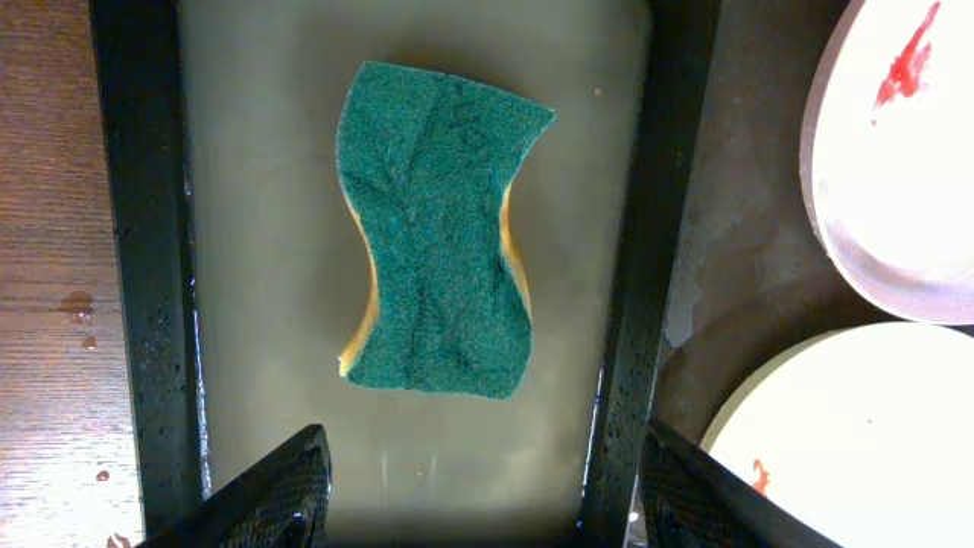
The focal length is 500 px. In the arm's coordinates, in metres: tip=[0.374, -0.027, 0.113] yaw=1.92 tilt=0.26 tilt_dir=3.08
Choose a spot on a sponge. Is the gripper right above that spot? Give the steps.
Sponge: at (437, 131)
Where the gripper would land: (460, 314)
Gap right in the image ~ -0.008 m
Gap up in the image ~ 0.065 m
Image right, in the arm's axes = (cos(yaw), sin(yaw)) = (cos(1.92), sin(1.92)) = (-0.342, 0.940)
Image up, in the arm's axes = (-sin(yaw), cos(yaw)) = (-0.940, -0.342)
Move = gap right * image right + gap up * image up = -0.008 * (-0.342, 0.940) + 0.065 * (-0.940, -0.342) = (-0.058, -0.030) m
Target = tip + move = (0.374, -0.027) + (-0.058, -0.030) = (0.316, -0.057) m
Distance to move = sqrt((-0.058)**2 + (-0.030)**2) = 0.065 m
Lined up (within 0.02 m)? 0.065 >= 0.02, so no
